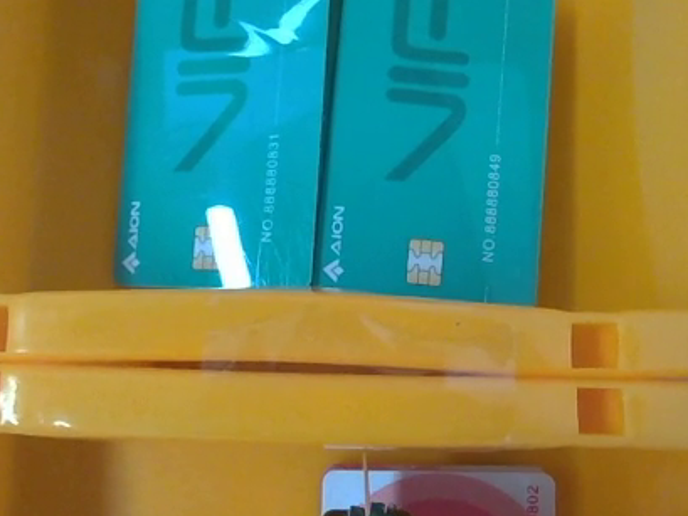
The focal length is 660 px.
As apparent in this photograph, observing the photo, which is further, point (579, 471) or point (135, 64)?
point (135, 64)

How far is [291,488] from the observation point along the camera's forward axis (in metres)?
0.16

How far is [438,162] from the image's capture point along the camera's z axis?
166 mm

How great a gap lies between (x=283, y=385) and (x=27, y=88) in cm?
12.0

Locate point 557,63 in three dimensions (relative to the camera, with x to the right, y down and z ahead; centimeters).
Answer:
(5.7, -5.1, 17.7)

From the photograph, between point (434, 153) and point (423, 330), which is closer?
point (423, 330)

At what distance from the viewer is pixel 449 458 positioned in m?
0.15

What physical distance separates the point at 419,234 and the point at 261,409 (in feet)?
0.26

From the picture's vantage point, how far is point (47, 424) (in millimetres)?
93

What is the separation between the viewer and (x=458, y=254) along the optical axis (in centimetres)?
16.2

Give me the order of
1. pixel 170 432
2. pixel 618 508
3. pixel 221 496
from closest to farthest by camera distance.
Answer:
pixel 170 432, pixel 618 508, pixel 221 496

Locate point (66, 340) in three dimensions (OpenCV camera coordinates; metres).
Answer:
(-0.040, 0.012, 0.095)

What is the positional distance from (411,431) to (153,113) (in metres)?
0.12

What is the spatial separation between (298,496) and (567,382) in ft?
0.30

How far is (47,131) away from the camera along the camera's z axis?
0.18m

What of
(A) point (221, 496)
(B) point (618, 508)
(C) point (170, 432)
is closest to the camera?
(C) point (170, 432)

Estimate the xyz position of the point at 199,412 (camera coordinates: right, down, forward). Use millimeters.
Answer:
(-21, 22, 93)

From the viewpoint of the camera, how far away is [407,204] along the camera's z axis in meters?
0.16

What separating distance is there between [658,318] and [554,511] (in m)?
0.07

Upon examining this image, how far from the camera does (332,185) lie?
0.542 ft

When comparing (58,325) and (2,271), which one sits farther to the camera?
(2,271)

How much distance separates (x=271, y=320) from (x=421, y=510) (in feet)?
0.25

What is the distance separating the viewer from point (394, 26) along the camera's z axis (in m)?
0.17
